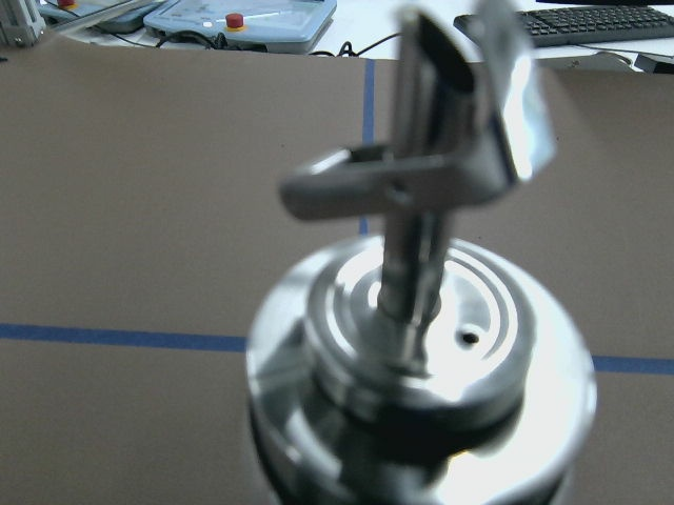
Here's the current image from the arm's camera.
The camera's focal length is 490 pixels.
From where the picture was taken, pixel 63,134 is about 0.42 m away.
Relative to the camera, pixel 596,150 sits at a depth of 0.43 m.
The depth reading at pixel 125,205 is 0.36 m.
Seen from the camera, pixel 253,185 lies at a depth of 0.38 m.
